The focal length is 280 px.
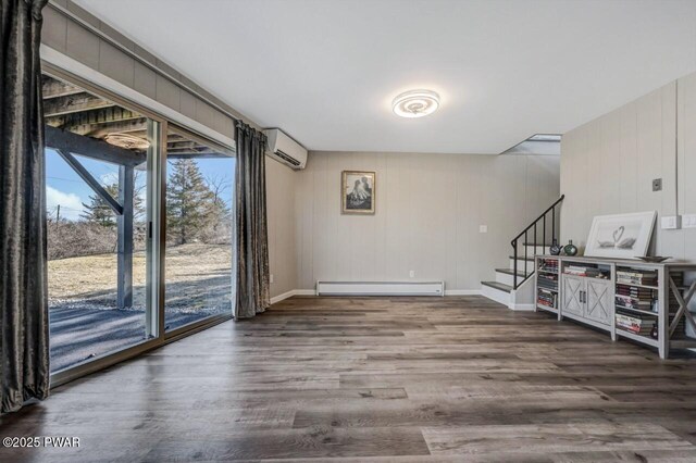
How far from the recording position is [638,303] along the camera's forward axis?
269 centimetres

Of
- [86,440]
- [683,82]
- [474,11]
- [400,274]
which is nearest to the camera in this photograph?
[86,440]

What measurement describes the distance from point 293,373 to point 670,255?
3751 millimetres

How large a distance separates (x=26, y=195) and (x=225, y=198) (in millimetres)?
2029

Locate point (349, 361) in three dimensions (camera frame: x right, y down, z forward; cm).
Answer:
(1, 108, 234)

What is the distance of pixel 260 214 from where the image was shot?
391 centimetres

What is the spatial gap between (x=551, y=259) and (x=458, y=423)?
3.22m

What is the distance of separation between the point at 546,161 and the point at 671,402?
457cm

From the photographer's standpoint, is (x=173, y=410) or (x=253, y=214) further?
(x=253, y=214)

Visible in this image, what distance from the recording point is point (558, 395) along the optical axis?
72.9 inches

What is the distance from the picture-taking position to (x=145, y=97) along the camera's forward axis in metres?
2.39

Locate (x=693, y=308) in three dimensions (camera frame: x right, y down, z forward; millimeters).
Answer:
(3206, 712, 2621)

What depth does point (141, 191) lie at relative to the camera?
2.55m

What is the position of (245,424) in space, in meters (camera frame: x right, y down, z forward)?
(-0.56, 1.05, 1.54)

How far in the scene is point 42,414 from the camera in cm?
160

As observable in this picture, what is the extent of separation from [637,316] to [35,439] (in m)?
4.54

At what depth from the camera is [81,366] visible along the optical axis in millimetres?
2033

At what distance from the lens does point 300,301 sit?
4.57 meters

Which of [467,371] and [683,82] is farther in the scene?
[683,82]

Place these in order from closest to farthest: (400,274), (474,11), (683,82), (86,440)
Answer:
(86,440)
(474,11)
(683,82)
(400,274)

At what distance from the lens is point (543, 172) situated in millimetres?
5293

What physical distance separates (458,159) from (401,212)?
4.81ft

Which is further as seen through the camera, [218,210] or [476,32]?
[218,210]
